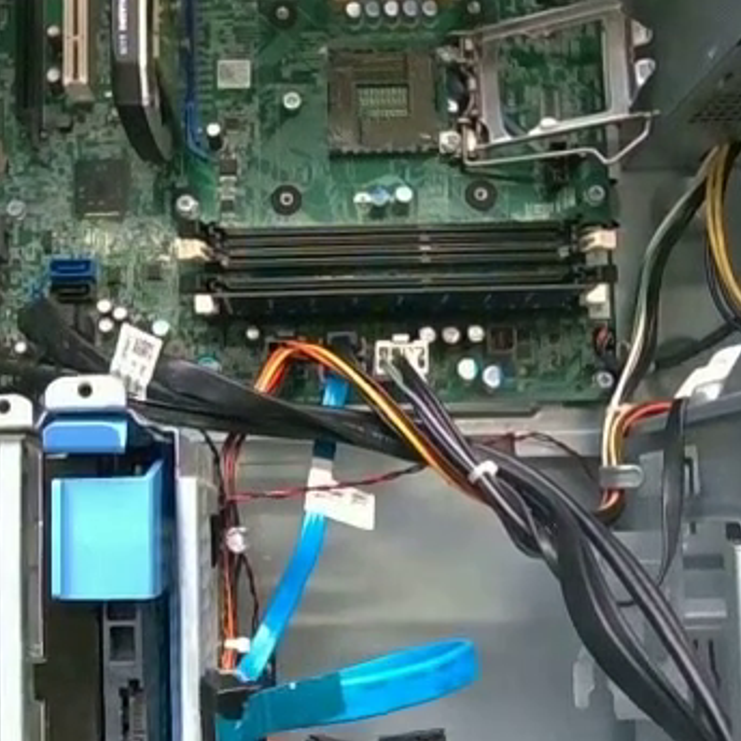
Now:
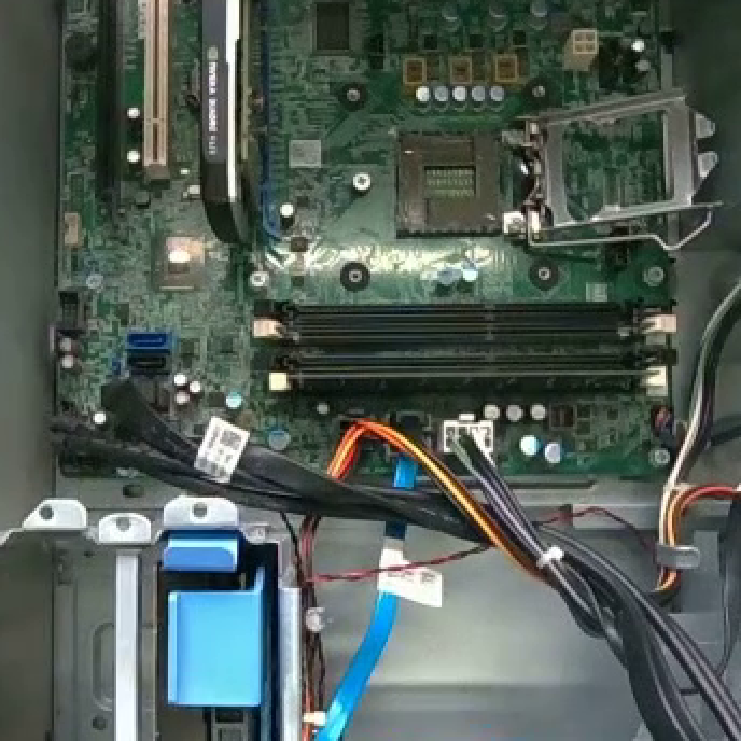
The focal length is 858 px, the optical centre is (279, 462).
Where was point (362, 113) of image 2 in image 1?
[292, 31]
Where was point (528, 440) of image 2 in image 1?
[466, 363]
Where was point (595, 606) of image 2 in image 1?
[530, 520]
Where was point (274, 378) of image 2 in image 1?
[200, 300]
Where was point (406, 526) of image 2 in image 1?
[335, 445]
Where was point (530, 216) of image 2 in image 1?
[466, 134]
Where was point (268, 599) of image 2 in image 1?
[161, 486]
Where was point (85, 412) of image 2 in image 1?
[6, 343]
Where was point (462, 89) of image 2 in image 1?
[393, 3]
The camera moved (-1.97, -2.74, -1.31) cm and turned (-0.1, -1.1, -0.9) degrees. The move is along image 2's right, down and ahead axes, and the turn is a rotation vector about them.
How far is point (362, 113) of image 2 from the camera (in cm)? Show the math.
Match in image 1: (292, 31)
Lens distortion: small
Without the rotation = (292, 31) rotated by (0.1, 1.1, 0.9) degrees = (315, 29)
Disparity in y = 29 - 113 = -84 px
Pixels from centre = 29 - 462 = -433 px
Depth = (focal length * move down - pixels from centre * move ahead) / disparity = (858 * (-2.74) - (-433) * (-1.31)) / (-84) = (-2350.92 - 567.23) / (-84) = -2918.15 / (-84) = 34.7 cm
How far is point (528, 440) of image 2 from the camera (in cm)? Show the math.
Match in image 1: (466, 363)
Lens distortion: small
Without the rotation = (466, 363) rotated by (0.1, 1.1, 0.9) degrees = (485, 364)
Disparity in y = 364 - 440 = -76 px
Pixels from centre = 364 - 462 = -98 px
Depth = (focal length * move down - pixels from centre * move ahead) / disparity = (858 * (-2.74) - (-98) * (-1.31)) / (-76) = (-2350.92 - 128.38) / (-76) = -2479.3 / (-76) = 32.6 cm
